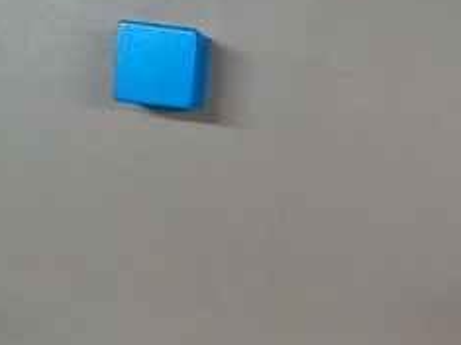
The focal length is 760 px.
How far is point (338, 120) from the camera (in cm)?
52.3
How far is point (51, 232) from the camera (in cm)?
53.5
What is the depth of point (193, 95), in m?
0.472
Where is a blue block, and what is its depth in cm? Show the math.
Pixel: (161, 59)
Edge pixels: (116, 61), (204, 70)
Size in the image = sqrt((204 - 116)^2 + (70 - 61)^2) = 88 px
True size ≈ 5.3 cm
Distance = focal length * true size / size in the image = 760 * 5.3 / 88 = 45.8 cm
